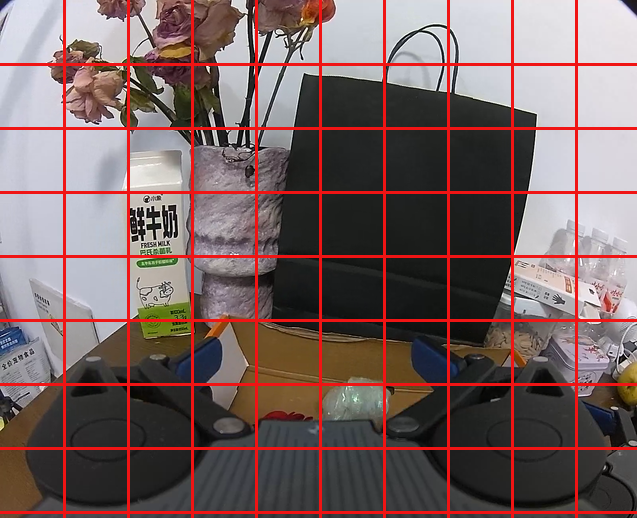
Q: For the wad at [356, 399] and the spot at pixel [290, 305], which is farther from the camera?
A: spot at pixel [290, 305]
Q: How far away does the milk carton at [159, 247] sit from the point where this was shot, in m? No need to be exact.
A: 0.31
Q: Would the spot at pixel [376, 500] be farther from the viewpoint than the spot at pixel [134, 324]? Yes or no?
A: no
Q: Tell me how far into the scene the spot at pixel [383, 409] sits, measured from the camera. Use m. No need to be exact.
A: 0.23
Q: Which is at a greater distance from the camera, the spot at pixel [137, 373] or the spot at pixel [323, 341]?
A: spot at pixel [323, 341]
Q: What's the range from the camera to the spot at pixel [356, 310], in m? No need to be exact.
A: 0.32
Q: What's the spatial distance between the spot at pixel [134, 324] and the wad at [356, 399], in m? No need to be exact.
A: 0.32
